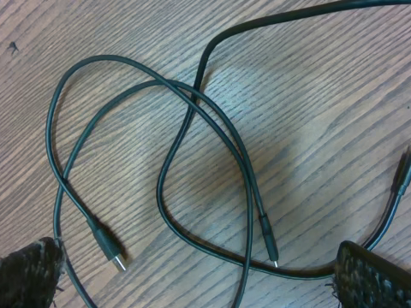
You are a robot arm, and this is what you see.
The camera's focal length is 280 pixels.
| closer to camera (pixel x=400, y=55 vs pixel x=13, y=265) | pixel x=13, y=265 |
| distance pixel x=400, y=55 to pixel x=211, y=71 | 5.2 in |
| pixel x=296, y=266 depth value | 8.2 in |
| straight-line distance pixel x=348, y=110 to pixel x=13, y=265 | 8.1 in |
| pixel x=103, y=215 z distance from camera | 8.8 in |
